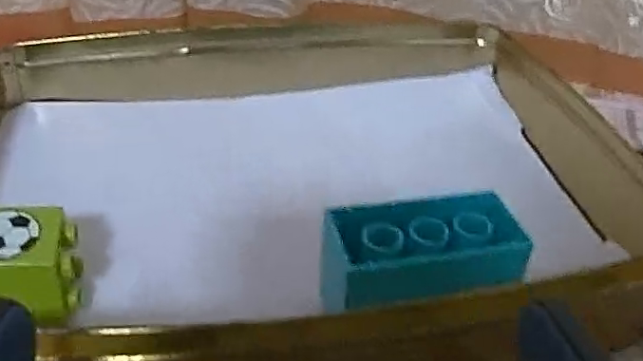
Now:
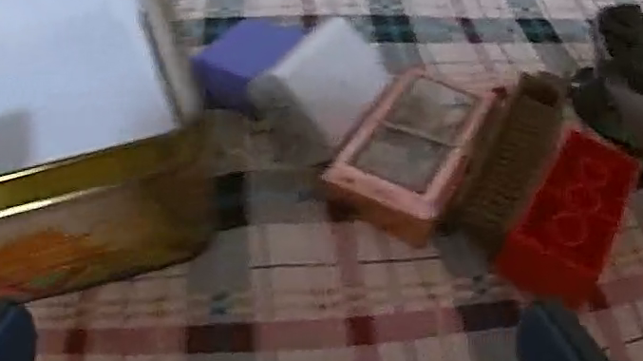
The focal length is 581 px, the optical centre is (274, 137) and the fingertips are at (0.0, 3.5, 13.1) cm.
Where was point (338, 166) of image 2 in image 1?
out of view
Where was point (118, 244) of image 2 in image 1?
[617, 328]
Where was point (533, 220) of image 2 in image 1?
out of view
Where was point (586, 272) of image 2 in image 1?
out of view
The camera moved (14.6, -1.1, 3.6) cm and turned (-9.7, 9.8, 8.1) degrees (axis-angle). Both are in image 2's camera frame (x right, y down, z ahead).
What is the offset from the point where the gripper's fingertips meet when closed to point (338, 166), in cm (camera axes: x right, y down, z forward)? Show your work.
In image 1: out of view, so can't triangulate
Depth by eye: about 19.6 cm
Right of the camera = (x - centre x) * depth / focal length = (338 - 274) * 19.6 / 581 = 2.2 cm
Down from the camera = (y - centre y) * depth / focal length = (166 - 137) * 19.6 / 581 = 1.0 cm
From the fingertips = (right, down, depth) - fingertips = (2.2, 1.0, 19.6) - (0.0, 3.5, 13.1) = (2.2, -2.5, 6.5) cm
Between the fingers? no
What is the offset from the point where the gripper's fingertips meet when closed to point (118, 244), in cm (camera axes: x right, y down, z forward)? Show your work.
In image 1: (617, 328)
Lens distortion: too large to triangulate
Depth by eye: about 16.7 cm
Right of the camera: about -4.7 cm
Down from the camera: about 3.2 cm
From the fingertips = (right, down, depth) - fingertips = (-4.7, 3.2, 16.7) - (0.0, 3.5, 13.1) = (-4.7, -0.3, 3.6) cm
Between the fingers? no
